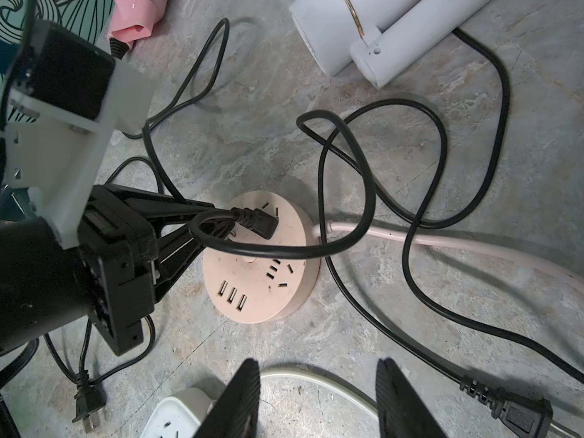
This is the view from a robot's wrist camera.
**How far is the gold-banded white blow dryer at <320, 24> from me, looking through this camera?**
8.9 in or so.

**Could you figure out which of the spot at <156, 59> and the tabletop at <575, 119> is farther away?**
Probably the spot at <156, 59>.

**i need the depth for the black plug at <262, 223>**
Somewhere near 9.3 in.

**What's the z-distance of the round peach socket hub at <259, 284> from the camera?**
I'd say 9.4 in.

